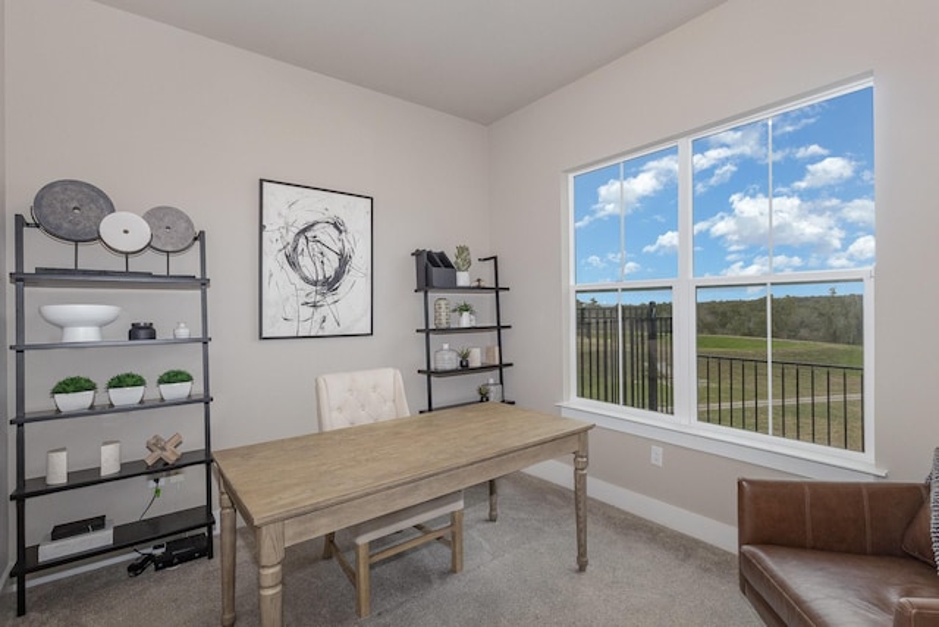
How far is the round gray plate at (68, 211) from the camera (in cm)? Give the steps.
Edge pixels: (31, 210), (115, 210)
Physical span: about 39.4 cm
Span in the image = 115 - 31 = 84 px
Focal length: about 450 px
Distance = focal length * physical span / span in the image = 450 * 39.4 / 84 = 211.1 cm
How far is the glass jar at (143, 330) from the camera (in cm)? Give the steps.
Edge pixels: (127, 331), (156, 330)
Physical span: about 14.2 cm
Span in the image = sqrt((156 - 127)^2 + (331 - 330)^2) = 29 px
Distance = focal length * physical span / span in the image = 450 * 14.2 / 29 = 220.3 cm
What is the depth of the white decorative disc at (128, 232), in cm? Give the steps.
Edge pixels: (98, 232), (151, 232)
Physical span: about 25.6 cm
Span in the image = 151 - 98 = 53 px
Distance = focal length * physical span / span in the image = 450 * 25.6 / 53 = 217.4 cm
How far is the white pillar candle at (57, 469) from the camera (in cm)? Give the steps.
Edge pixels: (57, 449), (56, 485)
Physical span: about 16.7 cm
Span in the image = sqrt((57 - 56)^2 + (485 - 449)^2) = 36 px
Distance = focal length * physical span / span in the image = 450 * 16.7 / 36 = 208.8 cm
